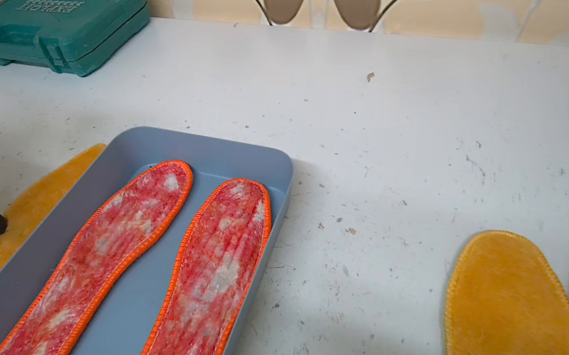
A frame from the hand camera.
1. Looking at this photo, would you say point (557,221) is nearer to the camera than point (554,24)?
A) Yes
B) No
A
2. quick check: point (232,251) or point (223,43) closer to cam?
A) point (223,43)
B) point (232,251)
B
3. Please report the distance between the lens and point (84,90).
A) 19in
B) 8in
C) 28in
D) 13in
A
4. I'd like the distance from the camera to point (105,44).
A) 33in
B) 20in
B
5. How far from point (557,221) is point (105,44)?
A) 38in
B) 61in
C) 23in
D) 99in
C
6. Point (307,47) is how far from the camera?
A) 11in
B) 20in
B
